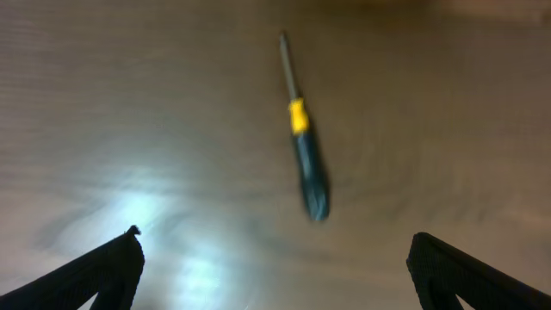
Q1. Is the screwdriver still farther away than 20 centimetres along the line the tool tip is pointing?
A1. No.

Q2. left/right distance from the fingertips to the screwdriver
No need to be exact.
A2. 3 centimetres to the right.

